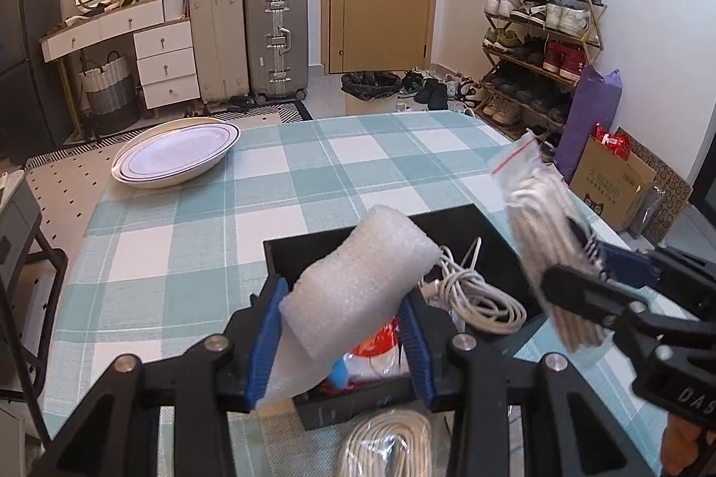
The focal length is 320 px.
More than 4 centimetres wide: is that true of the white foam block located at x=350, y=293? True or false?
False
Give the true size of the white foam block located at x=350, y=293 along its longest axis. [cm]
5.3 centimetres
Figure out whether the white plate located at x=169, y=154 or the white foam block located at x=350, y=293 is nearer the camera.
The white foam block
